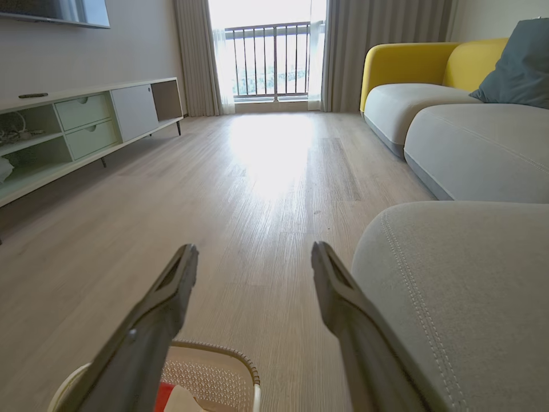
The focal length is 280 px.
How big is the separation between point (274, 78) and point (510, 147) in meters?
2.955

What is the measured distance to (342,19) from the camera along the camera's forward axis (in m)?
2.934

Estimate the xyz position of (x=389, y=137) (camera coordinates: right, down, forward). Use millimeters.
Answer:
(692, -415, 1762)

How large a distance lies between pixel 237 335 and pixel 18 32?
1.834 meters

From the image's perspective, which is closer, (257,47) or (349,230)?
(349,230)

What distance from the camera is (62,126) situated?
1269mm

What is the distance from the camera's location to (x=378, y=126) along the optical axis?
206.3cm

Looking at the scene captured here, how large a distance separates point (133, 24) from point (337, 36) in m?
2.006

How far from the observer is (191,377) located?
0.483 m

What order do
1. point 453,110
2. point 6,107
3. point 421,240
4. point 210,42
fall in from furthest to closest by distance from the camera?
1. point 210,42
2. point 453,110
3. point 6,107
4. point 421,240

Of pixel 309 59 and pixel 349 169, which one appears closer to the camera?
pixel 349 169

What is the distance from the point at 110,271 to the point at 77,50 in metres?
1.643

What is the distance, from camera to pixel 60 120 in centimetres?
125.3

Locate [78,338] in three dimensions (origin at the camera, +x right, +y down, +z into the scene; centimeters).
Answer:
(-48.7, 33.1, 66.0)

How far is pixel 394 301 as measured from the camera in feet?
1.215

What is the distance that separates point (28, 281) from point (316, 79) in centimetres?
323.0

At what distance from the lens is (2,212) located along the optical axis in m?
1.269

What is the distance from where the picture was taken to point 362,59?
3088mm

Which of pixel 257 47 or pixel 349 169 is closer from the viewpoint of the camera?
pixel 349 169

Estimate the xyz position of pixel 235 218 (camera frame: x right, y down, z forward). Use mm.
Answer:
(-162, 54, 1165)

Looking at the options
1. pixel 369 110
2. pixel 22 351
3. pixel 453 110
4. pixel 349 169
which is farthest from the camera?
pixel 369 110

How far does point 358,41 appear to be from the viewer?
301.5cm

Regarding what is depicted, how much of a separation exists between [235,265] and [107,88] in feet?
4.359
